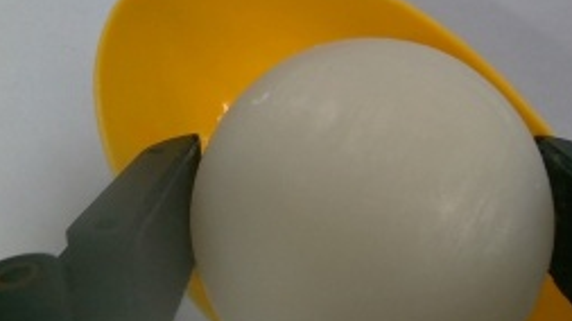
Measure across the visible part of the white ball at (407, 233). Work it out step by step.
Actual span ≈ 5.5 cm
Edges: (207, 154), (539, 286)
Apparent span = √((539 − 207)² + (286 − 154)²) = 357 px
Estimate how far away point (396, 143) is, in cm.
7.0
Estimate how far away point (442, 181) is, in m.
0.069
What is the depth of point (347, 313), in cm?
6.8
